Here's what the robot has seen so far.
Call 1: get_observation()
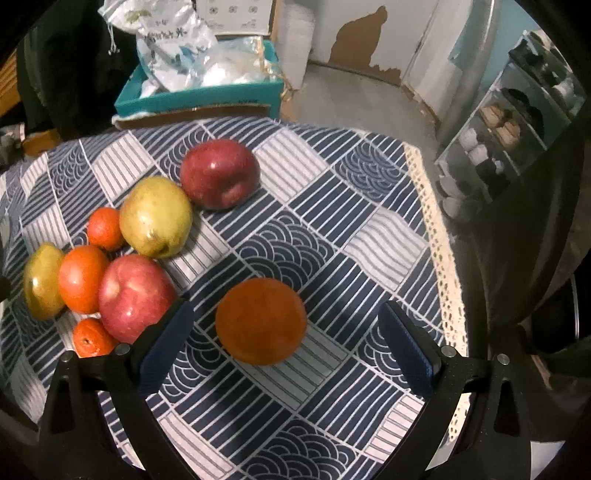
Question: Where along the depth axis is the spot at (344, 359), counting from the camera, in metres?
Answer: 0.176

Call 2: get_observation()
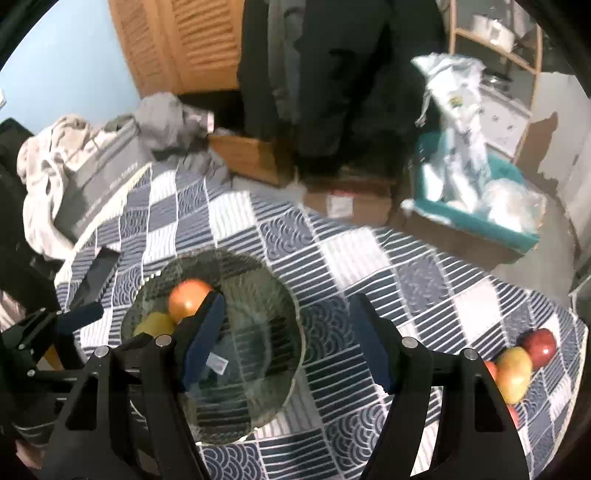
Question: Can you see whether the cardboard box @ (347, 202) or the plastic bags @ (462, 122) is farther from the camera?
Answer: cardboard box

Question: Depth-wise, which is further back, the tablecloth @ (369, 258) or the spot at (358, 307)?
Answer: tablecloth @ (369, 258)

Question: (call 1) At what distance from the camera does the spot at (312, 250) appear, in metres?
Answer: 0.221

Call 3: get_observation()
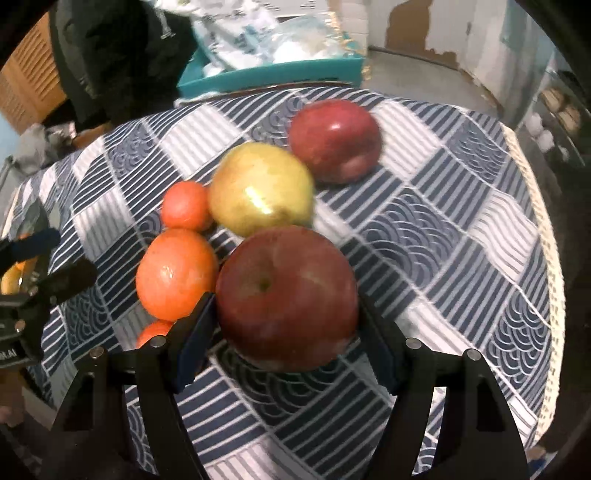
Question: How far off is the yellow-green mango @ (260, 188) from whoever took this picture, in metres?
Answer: 0.132

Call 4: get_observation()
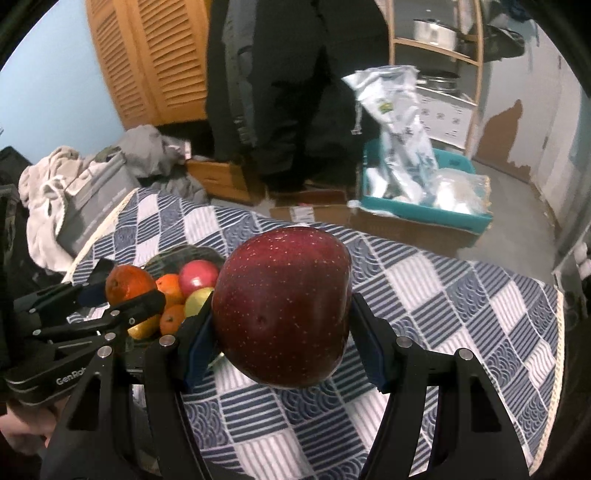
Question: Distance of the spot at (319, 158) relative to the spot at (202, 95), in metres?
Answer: 0.468

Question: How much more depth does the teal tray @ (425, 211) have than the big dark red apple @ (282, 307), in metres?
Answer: 0.360

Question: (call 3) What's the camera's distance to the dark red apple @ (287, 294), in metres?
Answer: 0.087

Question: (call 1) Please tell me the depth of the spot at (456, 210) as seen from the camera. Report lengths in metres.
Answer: 0.727

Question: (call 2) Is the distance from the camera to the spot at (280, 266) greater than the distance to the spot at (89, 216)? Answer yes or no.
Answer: No.

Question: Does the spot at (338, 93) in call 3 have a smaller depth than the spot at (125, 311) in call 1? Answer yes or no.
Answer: No.

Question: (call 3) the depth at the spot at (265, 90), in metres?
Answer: 0.354

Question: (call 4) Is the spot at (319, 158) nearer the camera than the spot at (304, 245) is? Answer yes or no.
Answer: No.

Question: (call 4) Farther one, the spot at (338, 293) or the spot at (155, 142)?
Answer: spot at (155, 142)

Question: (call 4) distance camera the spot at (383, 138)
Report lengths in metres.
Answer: 0.458

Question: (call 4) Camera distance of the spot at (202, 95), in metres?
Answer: 0.643

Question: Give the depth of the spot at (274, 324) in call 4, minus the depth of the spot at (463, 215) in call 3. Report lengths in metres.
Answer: -0.082

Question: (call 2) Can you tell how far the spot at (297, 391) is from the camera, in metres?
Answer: 0.201

